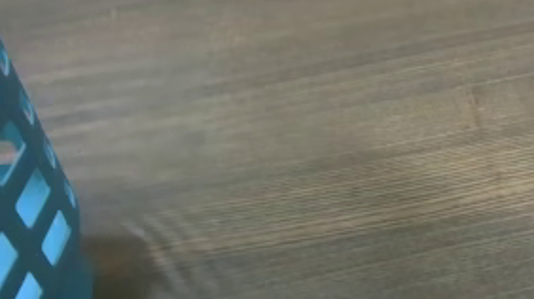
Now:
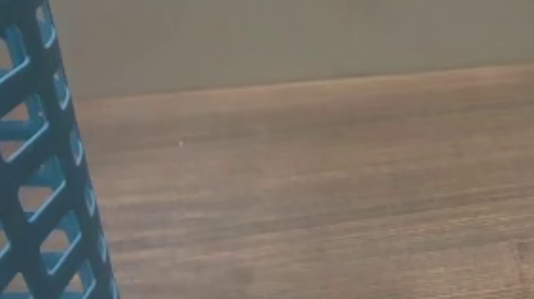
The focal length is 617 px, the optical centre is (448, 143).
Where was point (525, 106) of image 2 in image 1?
out of view
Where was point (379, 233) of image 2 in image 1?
[331, 87]
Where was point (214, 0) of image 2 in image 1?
out of view
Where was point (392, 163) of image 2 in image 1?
[341, 17]
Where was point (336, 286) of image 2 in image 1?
[290, 142]
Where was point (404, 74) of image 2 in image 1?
out of view
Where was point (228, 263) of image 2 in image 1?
[177, 128]
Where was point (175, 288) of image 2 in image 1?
[125, 156]
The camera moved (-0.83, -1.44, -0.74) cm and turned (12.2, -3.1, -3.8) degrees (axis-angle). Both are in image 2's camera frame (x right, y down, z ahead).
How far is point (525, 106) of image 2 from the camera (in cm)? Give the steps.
Match in image 1: out of view, so can't triangulate
Depth by eye ≈ 54.6 cm
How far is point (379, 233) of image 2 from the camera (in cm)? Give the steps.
Match in image 1: (331, 87)
Lens distortion: small
With the camera's turn undone = (331, 87) rotated by (-12.2, 3.1, 3.8) degrees = (365, 212)
Shift in y = 212 − 233 = -21 px
Pixels from centre = 212 − 143 = 69 px
Depth = (focal length × move down − pixels from centre × move ahead) / shift = (617 × (-1.44) − 69 × (-0.74)) / (-21) = (-888.48 − (-51.06)) / (-21) = -837.42 / (-21) = 39.9 cm
